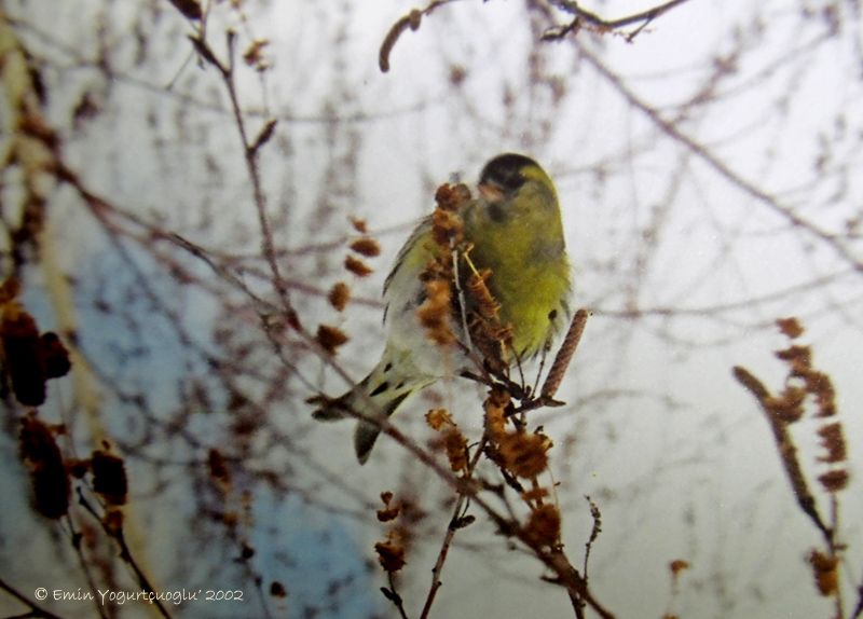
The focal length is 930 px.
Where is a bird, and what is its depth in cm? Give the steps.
Location: (509, 278)
Endpoints: (354, 446), (555, 188)
Span in the image = √((555 − 354)² + (446 − 188)²) = 327 px
Physical span ≈ 11.6 cm
Depth = focal length × physical span ÷ span in the image = 930 × 11.6 ÷ 327 = 33.0 cm
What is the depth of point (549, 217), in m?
0.33
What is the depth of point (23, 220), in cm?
34.0
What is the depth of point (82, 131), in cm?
33.4
